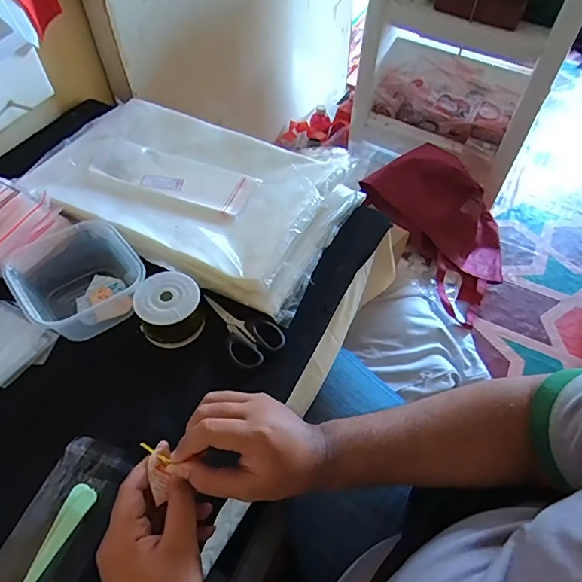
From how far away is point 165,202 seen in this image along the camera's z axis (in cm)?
58.5

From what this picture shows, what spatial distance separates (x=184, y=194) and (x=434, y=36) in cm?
100.9

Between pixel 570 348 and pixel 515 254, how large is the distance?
13.53 inches

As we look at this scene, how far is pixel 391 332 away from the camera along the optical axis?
41.39 inches

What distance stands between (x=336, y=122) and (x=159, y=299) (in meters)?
1.22

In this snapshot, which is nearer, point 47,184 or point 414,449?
point 414,449

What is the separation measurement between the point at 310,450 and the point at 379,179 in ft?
3.18

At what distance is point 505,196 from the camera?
5.155 feet

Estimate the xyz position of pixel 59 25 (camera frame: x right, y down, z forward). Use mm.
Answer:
(-362, -416, 751)

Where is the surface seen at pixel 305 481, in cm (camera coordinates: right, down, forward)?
(1.2, 15.8, 37.3)

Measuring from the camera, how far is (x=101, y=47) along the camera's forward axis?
77.1 centimetres

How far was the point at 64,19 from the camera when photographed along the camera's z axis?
748 millimetres

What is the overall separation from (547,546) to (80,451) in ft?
1.21

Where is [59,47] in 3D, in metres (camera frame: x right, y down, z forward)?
(-0.375, -0.393, 0.775)

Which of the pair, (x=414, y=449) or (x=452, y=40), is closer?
(x=414, y=449)

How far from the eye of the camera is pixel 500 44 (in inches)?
45.17

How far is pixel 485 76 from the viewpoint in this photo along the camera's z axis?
128.3cm

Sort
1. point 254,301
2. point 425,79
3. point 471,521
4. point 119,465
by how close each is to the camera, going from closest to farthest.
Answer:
point 471,521, point 119,465, point 254,301, point 425,79

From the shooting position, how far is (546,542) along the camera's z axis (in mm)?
262

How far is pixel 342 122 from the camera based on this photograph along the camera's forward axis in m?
1.50

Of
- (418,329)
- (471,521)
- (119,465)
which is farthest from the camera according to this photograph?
(418,329)

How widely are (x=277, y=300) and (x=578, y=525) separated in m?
0.35

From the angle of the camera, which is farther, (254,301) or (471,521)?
(254,301)
